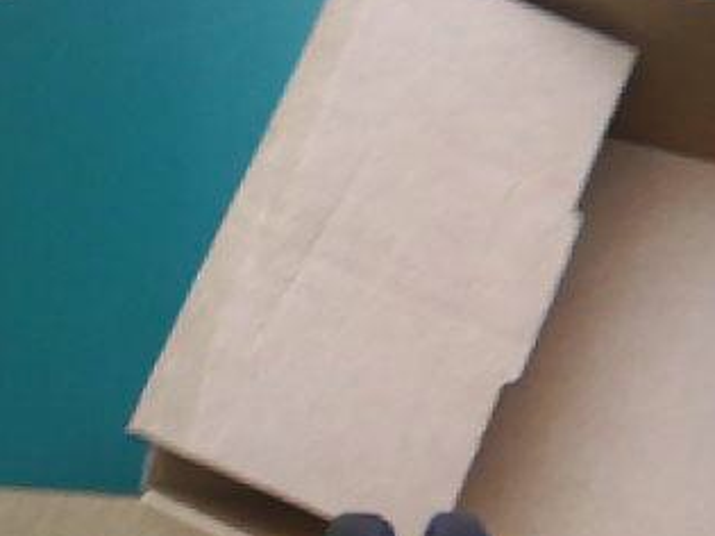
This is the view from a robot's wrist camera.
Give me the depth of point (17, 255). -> 19.8 in.
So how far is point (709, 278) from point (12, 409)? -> 11.3 in.
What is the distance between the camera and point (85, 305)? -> 18.9 in.
